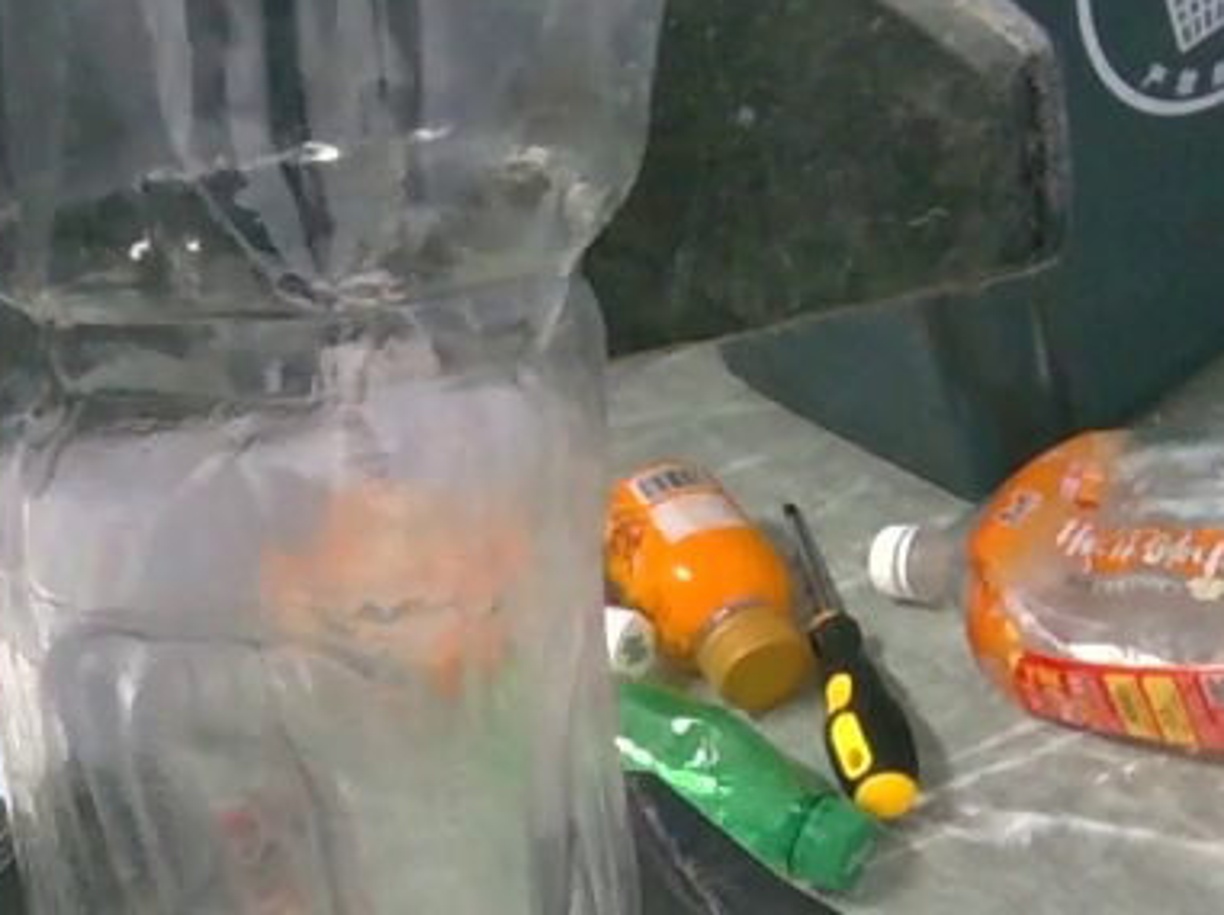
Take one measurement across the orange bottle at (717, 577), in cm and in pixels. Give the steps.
True size ≈ 6.2 cm
Edges: (655, 637), (765, 533)
Size in the image = sqrt((765 - 655)^2 + (637 - 533)^2) = 151 px
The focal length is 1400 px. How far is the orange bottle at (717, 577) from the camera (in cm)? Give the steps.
Depth = focal length * true size / size in the image = 1400 * 6.2 / 151 = 57.5 cm
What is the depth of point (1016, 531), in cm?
50.2
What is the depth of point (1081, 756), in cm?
48.5
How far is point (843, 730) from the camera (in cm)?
50.7
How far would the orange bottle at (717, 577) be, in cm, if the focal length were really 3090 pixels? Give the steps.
Depth = focal length * true size / size in the image = 3090 * 6.2 / 151 = 126.9 cm
